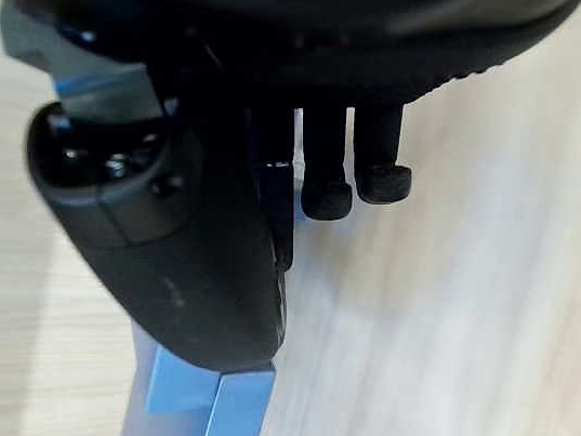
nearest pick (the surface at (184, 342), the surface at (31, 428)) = surface at (184, 342)
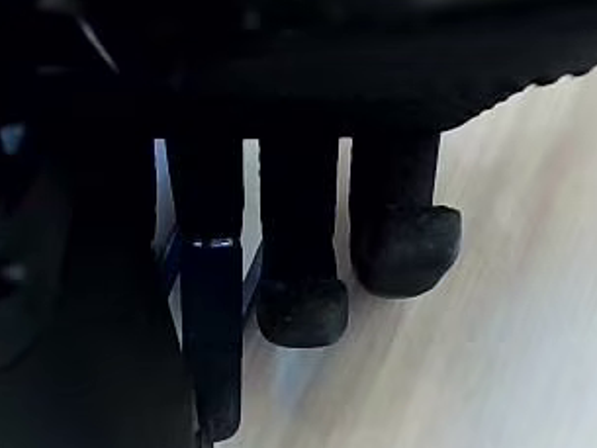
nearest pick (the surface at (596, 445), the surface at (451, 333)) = surface at (596, 445)
